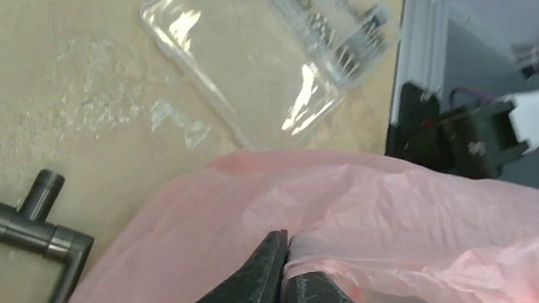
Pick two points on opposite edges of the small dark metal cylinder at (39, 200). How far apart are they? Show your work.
Real size ≈ 3.9 cm
Edge pixels: (30, 218), (54, 172)
Size in the image = √((54 − 30)² + (218 − 172)²) = 52 px
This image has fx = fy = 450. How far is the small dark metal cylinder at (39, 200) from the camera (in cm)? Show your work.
Distance from the camera = focal length × real size / size in the image = 450 × 3.9 / 52 = 33.8 cm
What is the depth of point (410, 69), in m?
0.635
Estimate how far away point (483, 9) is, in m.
0.742
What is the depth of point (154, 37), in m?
0.434
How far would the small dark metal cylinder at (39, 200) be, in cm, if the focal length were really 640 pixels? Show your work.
Distance from the camera = focal length × real size / size in the image = 640 × 3.9 / 52 = 48.0 cm
